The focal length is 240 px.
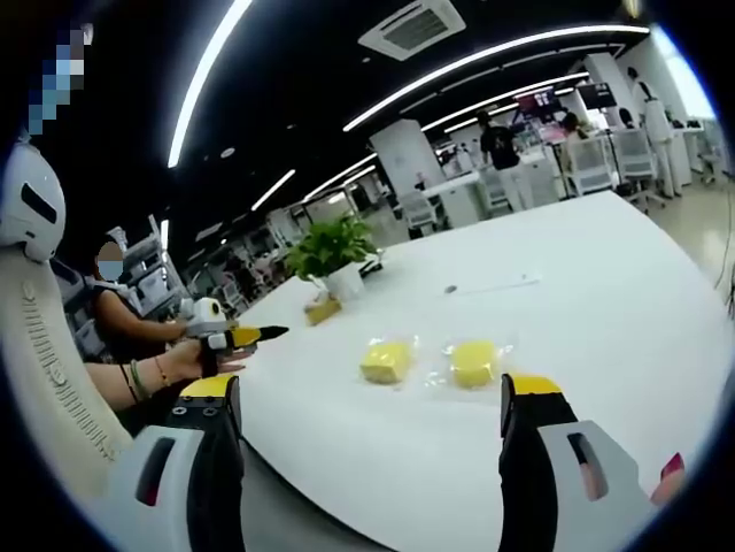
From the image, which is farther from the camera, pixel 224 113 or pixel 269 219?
pixel 269 219

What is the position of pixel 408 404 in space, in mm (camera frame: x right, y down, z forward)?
(66, 225, 368)

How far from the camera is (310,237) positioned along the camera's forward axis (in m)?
0.912

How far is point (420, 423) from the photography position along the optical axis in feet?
1.045

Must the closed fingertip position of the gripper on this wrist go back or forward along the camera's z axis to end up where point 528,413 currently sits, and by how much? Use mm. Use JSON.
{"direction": "back", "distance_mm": 69}

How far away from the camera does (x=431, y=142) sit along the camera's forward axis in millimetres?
5448

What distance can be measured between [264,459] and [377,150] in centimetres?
621.4

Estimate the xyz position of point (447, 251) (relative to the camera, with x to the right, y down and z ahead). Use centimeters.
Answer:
(31.2, -8.3, 93.9)

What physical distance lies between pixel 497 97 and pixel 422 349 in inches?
265.72

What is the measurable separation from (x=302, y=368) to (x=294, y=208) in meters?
5.662

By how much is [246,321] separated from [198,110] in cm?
248.3

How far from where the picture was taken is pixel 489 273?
62.6cm

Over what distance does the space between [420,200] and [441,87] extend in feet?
10.643

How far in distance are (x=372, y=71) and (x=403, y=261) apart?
3.448 m

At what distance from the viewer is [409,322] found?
0.614 metres

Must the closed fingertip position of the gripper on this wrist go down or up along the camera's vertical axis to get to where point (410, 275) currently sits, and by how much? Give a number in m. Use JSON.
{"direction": "up", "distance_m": 0.043}

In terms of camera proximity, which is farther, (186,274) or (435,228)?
(186,274)

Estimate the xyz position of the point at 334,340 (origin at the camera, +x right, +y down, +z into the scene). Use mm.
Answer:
(-104, 207, 707)

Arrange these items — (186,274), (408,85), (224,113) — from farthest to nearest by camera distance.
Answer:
(186,274) → (408,85) → (224,113)

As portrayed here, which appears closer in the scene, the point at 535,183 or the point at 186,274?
the point at 535,183

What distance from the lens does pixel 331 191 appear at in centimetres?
570.9

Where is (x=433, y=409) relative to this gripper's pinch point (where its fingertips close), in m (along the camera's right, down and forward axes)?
(0.091, 0.164, 0.205)

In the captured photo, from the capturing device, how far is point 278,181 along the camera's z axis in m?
5.061

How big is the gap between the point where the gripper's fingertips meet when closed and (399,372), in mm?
343

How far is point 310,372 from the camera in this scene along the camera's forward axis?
0.601 metres

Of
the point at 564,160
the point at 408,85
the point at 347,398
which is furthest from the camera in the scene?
the point at 408,85

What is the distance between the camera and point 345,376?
0.521 meters
